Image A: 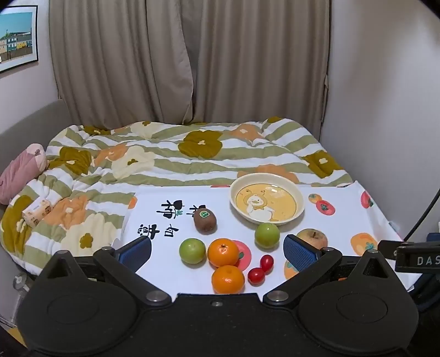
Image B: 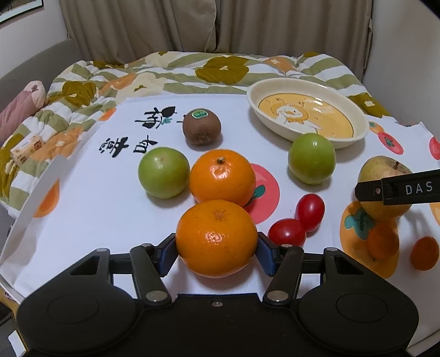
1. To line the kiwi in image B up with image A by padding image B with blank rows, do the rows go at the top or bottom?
top
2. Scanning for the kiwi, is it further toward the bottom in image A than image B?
yes
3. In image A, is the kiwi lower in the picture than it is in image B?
yes
